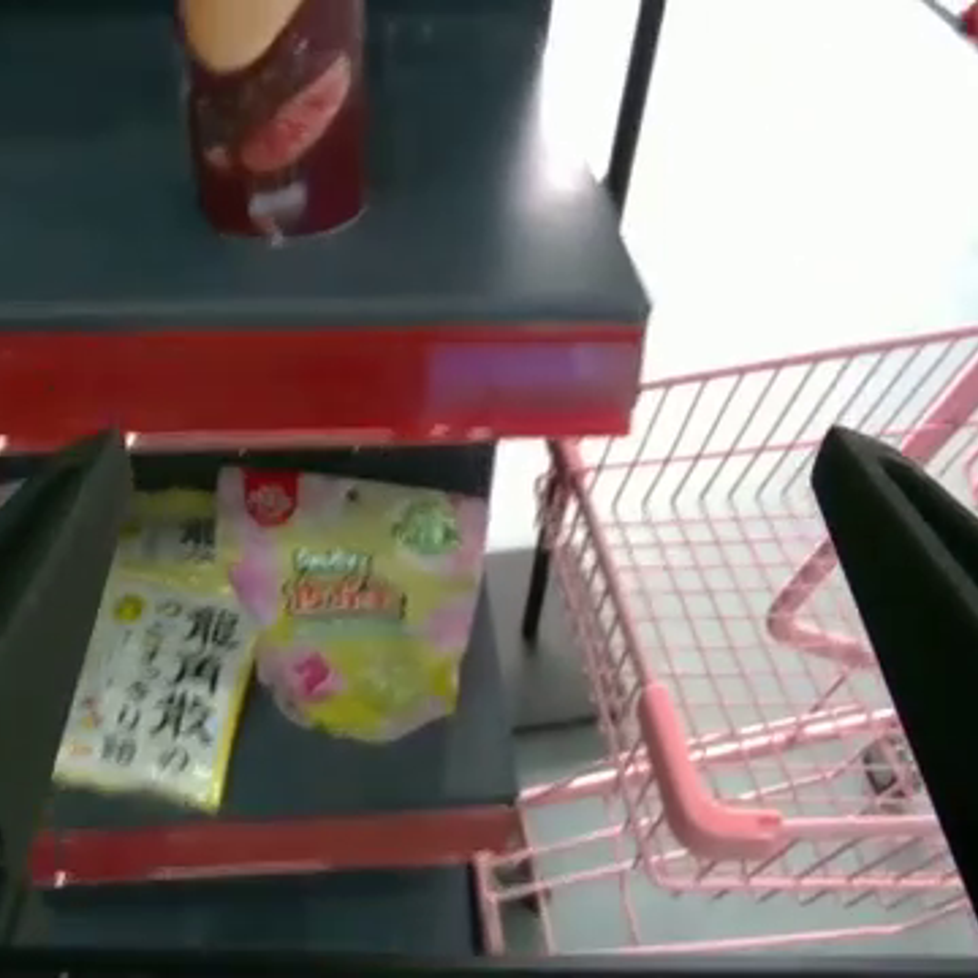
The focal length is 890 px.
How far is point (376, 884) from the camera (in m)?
0.947
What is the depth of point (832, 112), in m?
2.660
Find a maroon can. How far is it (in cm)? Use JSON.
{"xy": [273, 110], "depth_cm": 28.2}
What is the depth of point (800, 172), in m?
2.435
